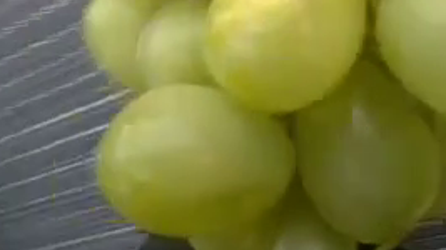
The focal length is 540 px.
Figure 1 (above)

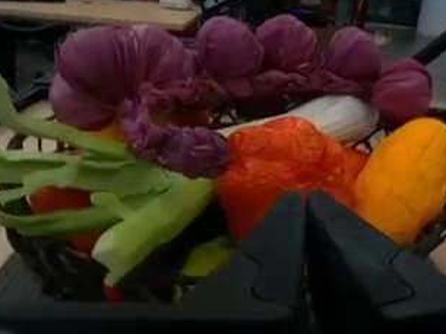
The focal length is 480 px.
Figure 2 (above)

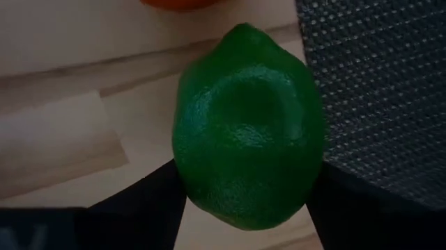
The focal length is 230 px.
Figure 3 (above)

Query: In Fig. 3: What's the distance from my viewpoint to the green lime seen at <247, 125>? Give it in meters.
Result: 0.073 meters
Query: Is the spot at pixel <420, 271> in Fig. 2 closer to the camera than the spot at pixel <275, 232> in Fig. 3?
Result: yes
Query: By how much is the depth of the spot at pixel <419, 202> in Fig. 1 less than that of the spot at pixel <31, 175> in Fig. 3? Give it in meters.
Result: 0.048 meters
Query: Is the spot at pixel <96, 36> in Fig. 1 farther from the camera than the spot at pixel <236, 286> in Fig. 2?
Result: yes
